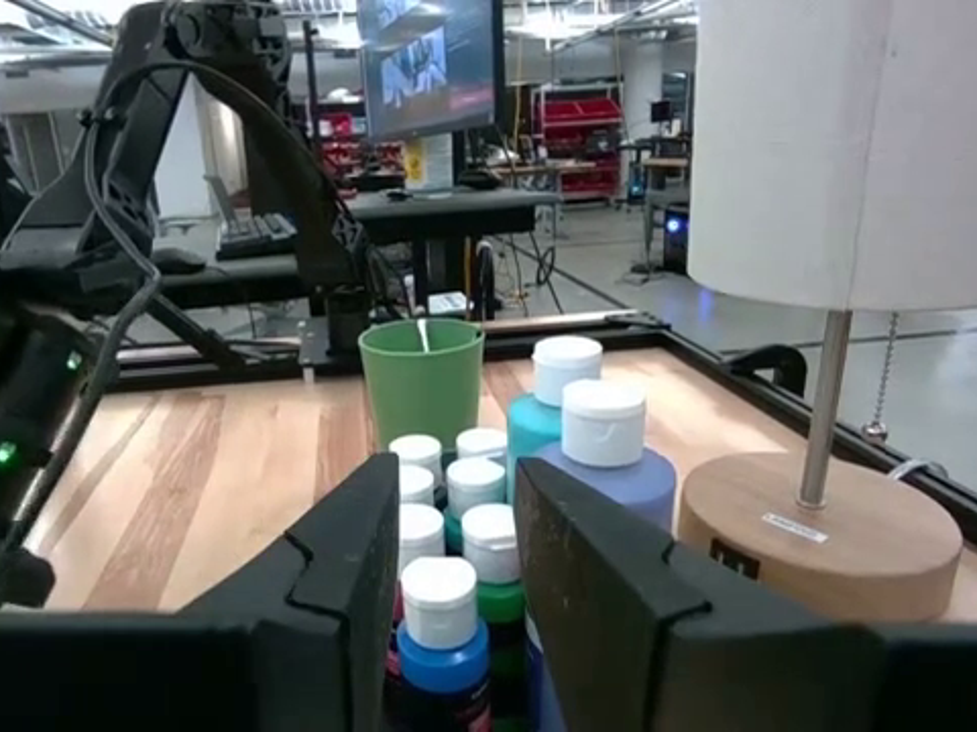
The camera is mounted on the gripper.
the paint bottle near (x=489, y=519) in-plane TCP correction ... right 3 cm and down 9 cm
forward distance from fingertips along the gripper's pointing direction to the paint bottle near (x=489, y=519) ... 13 cm
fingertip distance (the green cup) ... 32 cm
